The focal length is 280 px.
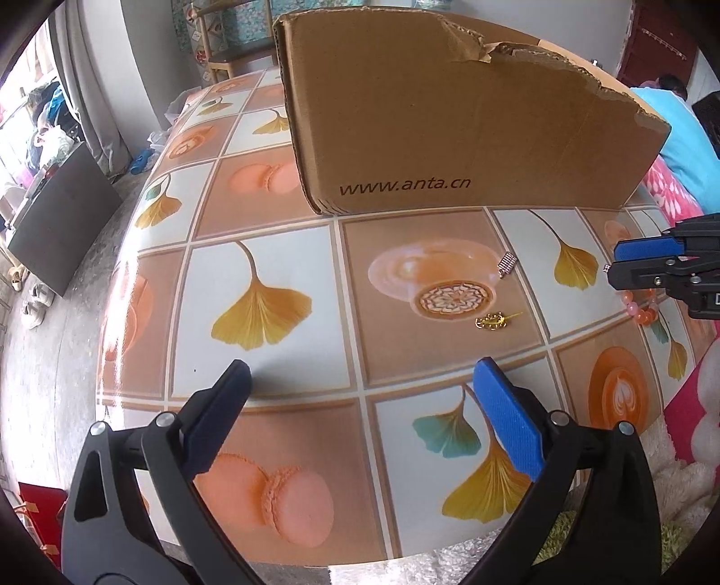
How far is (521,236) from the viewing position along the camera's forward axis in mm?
153

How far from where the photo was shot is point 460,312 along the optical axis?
128 millimetres

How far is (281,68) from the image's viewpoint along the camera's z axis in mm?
79

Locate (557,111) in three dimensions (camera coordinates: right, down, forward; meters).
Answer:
(0.104, -0.093, 0.096)

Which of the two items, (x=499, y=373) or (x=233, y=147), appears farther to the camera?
(x=233, y=147)

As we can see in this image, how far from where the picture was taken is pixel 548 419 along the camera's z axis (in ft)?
0.204

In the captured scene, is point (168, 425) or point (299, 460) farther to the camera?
point (299, 460)

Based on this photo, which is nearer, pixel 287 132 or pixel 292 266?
pixel 292 266

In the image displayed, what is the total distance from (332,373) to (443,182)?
11.6cm

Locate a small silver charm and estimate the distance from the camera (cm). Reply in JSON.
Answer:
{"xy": [507, 262], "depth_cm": 14.3}

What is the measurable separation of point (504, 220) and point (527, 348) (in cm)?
8.6

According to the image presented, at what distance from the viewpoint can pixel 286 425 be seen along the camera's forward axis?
0.334 ft

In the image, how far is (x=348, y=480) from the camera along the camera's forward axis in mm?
90

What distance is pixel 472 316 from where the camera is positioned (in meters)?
0.127

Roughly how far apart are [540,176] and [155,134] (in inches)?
58.84

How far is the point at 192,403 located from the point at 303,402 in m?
0.048

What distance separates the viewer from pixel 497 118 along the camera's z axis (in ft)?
0.343

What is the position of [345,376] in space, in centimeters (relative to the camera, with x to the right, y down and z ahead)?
(-0.7, 3.9, 11.3)
